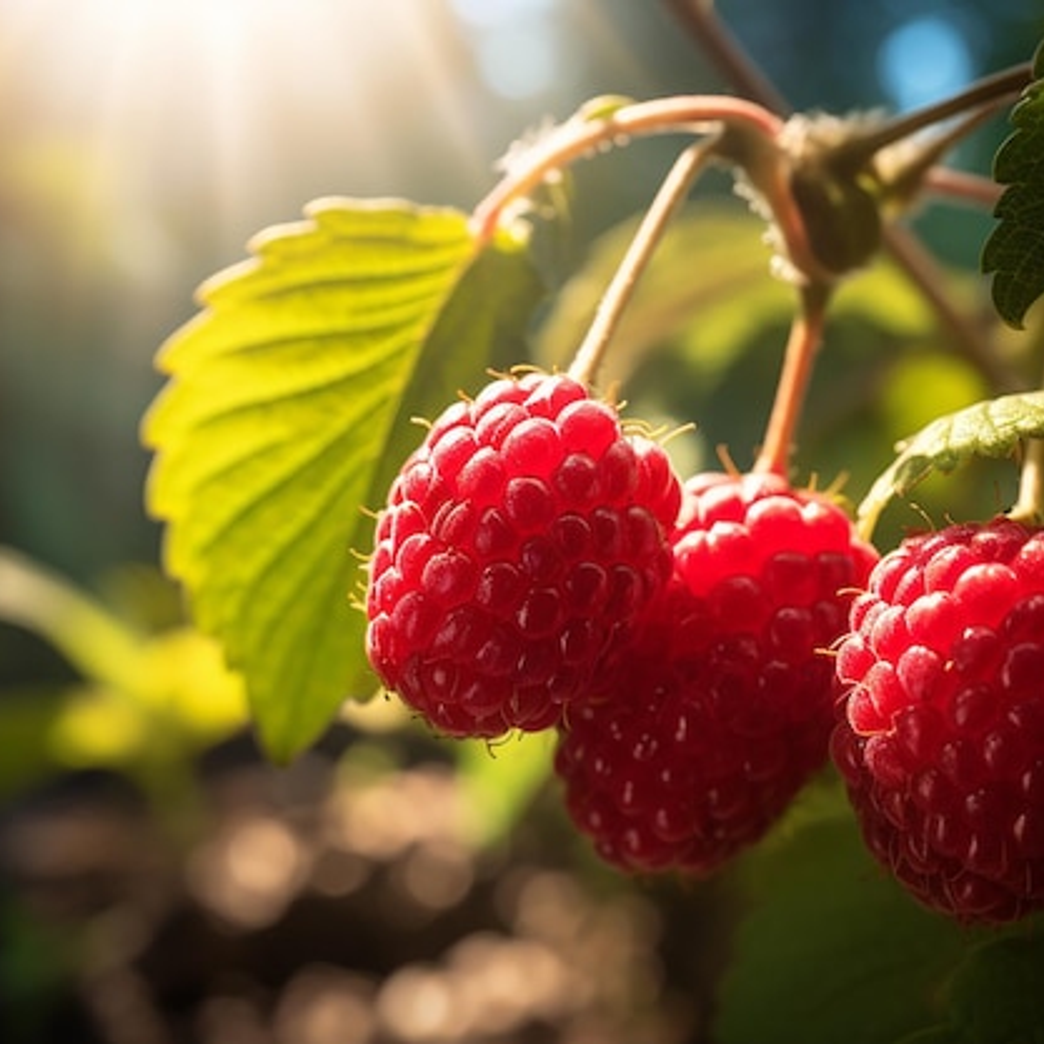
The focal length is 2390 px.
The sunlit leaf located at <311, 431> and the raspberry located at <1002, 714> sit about 2.4 in from each other.
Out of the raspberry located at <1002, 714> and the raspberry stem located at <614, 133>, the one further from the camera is the raspberry stem.
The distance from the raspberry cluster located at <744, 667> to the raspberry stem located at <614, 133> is 1.5 in.
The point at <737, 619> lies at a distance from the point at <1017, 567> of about 0.8 in.
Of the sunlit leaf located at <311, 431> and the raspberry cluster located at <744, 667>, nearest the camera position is the raspberry cluster.
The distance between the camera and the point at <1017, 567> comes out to 5.0 in.
